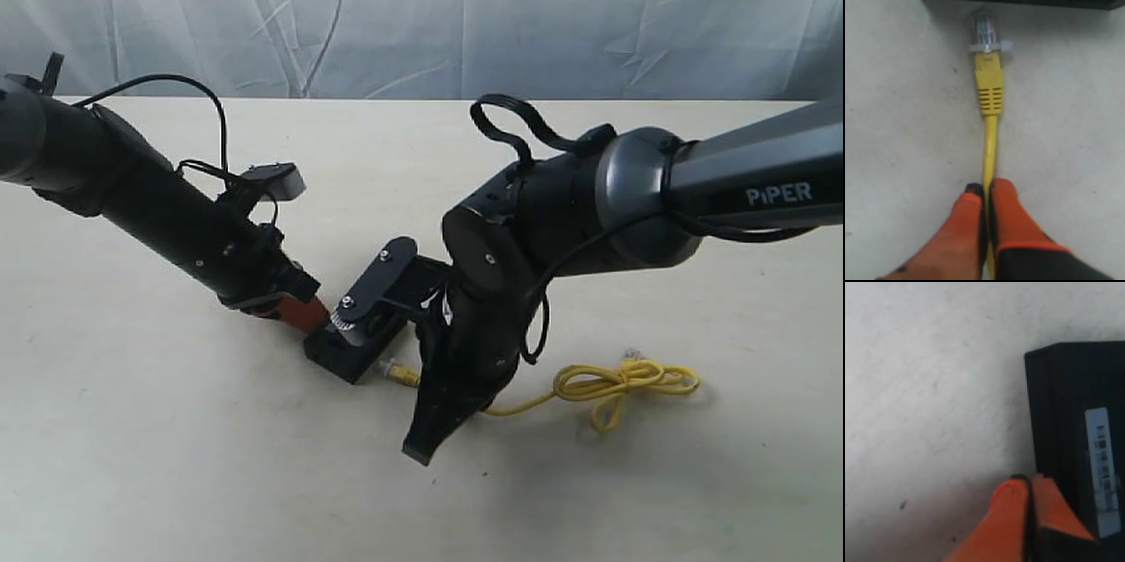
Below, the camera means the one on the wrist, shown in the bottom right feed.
The sideways correction needed to align the end effector with the white label at column 1102, row 469 is 0.02 m to the right.
Looking through the wrist camera, the vertical separation between the gripper's forward line and the white label at column 1102, row 469 is 0.01 m up.
